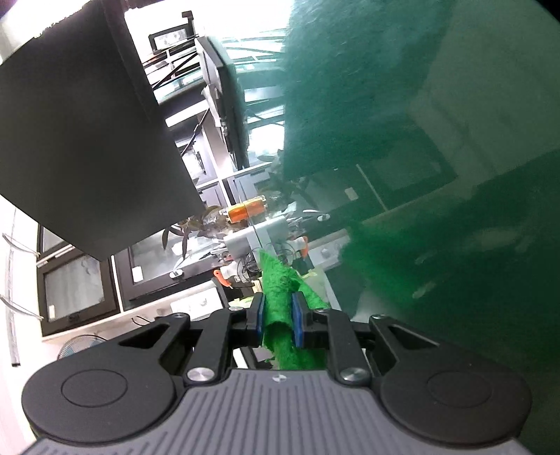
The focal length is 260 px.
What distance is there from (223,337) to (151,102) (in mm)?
367

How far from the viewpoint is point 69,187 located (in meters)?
0.336

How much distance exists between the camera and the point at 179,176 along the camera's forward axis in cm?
48.0

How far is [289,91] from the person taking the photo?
0.153m

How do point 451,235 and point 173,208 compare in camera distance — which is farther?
point 173,208

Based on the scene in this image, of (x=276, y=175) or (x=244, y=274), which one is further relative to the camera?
(x=244, y=274)

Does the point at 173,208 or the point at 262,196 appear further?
the point at 173,208

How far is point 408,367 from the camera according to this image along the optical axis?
0.054 metres

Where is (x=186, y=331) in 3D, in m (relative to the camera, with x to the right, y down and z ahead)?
(-0.032, 0.032, 0.081)

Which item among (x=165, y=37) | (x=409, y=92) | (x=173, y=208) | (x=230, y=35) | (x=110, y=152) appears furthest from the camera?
(x=165, y=37)

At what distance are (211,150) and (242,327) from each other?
182.7cm

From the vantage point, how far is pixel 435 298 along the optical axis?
8.8 centimetres

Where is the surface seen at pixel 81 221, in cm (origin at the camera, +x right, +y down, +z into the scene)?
(-39.8, -3.3, 41.3)

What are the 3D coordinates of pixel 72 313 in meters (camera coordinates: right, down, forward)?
(-1.276, 0.473, 1.187)

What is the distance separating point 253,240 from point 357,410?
0.680m

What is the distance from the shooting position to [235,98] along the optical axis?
1.062 feet

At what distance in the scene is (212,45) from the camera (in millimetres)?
325

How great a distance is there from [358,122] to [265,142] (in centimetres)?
17.4

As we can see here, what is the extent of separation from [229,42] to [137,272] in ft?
4.410

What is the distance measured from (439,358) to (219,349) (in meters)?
0.061

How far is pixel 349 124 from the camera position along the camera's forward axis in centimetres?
10.7

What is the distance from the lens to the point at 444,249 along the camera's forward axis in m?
0.077

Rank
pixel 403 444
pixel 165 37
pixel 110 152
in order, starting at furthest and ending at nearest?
pixel 165 37, pixel 110 152, pixel 403 444
